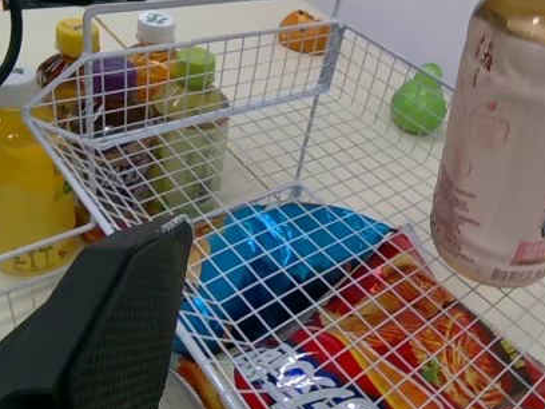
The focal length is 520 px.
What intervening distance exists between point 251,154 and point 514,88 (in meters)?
0.41

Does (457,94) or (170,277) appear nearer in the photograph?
(170,277)

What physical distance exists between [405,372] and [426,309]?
59mm

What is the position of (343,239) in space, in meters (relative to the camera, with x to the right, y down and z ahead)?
(0.054, 0.027, 0.389)

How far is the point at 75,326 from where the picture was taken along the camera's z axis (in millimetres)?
64

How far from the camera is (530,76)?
156mm

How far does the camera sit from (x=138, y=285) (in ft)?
0.25

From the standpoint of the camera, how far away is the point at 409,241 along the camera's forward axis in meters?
0.42

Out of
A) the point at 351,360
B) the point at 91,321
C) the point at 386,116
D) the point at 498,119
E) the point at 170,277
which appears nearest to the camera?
the point at 91,321

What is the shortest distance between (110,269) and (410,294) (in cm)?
33.4

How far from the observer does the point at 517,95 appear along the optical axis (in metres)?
0.16

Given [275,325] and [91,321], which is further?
[275,325]

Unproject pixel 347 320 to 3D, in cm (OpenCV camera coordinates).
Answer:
(5.1, 7.8, 35.3)

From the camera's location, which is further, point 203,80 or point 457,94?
point 203,80

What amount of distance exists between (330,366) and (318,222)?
0.11m

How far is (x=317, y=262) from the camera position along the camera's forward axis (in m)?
0.38

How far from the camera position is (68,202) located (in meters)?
0.40

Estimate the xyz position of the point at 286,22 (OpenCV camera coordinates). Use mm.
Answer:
(20, -262, 742)

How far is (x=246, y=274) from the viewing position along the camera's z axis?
0.35m

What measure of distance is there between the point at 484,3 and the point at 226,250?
23.2cm

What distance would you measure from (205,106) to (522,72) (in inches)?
11.33

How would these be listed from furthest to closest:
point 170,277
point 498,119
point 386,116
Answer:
1. point 386,116
2. point 498,119
3. point 170,277

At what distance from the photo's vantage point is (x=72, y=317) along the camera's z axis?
66 millimetres
